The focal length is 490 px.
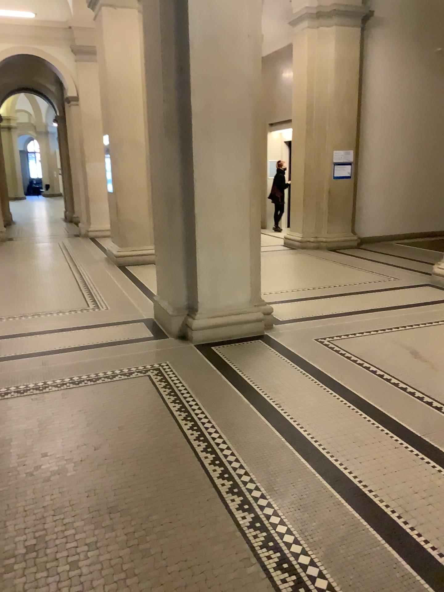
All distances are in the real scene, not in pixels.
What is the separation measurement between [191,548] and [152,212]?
10.5ft

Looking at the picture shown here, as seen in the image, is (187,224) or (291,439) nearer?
(291,439)

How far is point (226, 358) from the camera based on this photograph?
4012 mm

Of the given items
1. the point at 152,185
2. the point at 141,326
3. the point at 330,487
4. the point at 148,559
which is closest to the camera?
the point at 148,559

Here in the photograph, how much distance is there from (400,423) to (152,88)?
3.24 metres

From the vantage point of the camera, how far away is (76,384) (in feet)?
11.6

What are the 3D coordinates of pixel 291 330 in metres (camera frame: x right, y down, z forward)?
(0.67, 0.39, 4.66)

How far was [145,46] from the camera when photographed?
4.14 m

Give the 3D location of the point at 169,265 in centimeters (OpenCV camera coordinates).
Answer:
(-49, -22, 466)

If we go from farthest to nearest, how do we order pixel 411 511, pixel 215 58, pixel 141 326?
pixel 141 326
pixel 215 58
pixel 411 511

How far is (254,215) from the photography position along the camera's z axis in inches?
180

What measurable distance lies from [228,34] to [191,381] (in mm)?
2787

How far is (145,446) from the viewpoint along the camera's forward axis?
272 cm

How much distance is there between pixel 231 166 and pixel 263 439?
2.41m

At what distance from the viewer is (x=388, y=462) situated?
2523 millimetres

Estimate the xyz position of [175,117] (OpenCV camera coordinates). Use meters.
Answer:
(-0.39, -1.46, 4.20)

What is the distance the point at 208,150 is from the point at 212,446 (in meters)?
2.49

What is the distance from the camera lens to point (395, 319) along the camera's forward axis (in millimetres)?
4863

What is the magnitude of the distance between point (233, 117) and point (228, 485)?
117 inches

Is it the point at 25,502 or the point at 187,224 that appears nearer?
the point at 25,502

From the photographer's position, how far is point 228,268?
4438mm

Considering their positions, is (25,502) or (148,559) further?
(25,502)

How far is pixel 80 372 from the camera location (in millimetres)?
3748
